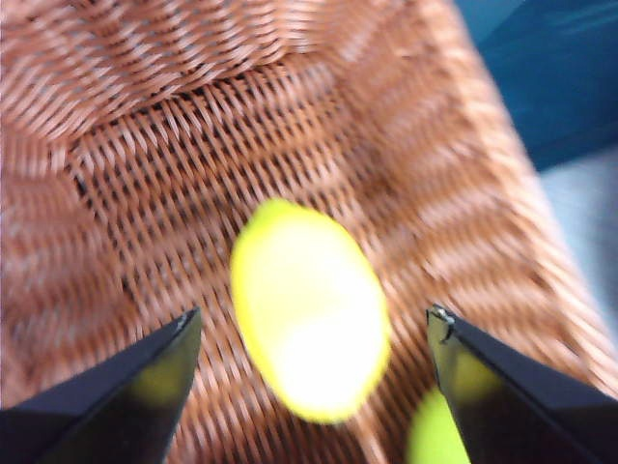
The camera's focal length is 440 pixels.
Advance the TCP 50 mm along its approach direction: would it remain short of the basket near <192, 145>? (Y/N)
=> Y
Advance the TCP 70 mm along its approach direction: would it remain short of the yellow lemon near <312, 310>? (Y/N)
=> N
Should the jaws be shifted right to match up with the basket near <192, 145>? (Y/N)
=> N
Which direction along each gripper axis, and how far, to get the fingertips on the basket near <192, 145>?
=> 60 mm to the left, 36 mm up and 107 mm forward
